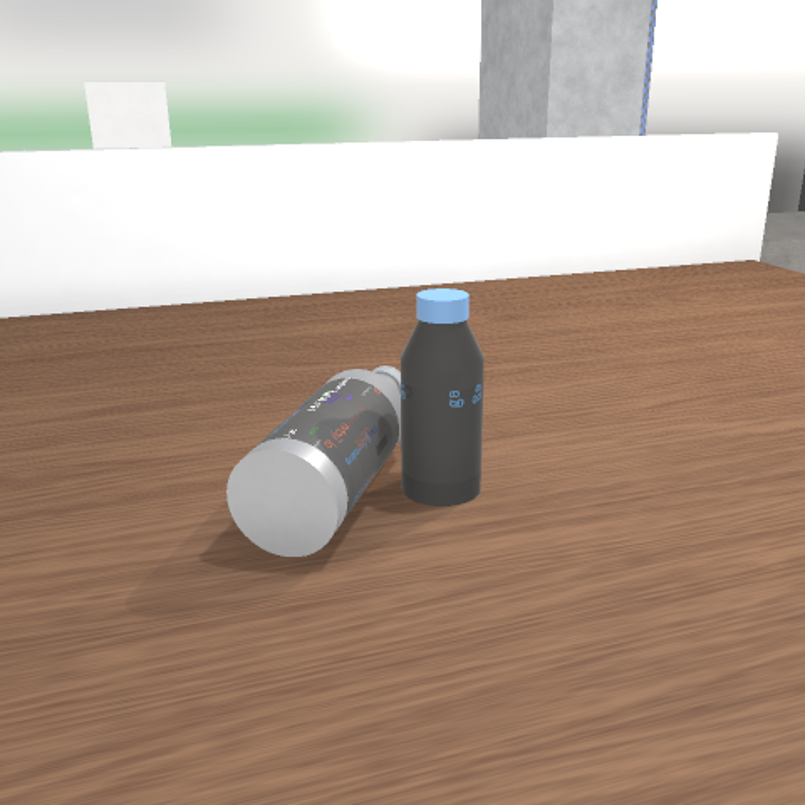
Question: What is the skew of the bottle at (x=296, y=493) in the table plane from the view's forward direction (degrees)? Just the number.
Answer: 16

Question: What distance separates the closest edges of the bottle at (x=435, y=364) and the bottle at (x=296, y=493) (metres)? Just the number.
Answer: 0.006

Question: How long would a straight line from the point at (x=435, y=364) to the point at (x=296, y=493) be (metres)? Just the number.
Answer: 0.106

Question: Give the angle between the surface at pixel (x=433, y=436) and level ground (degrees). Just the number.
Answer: 90

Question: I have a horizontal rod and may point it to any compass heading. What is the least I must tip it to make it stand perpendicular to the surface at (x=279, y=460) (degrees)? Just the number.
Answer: 1

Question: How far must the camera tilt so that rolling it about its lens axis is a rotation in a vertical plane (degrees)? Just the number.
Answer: 21

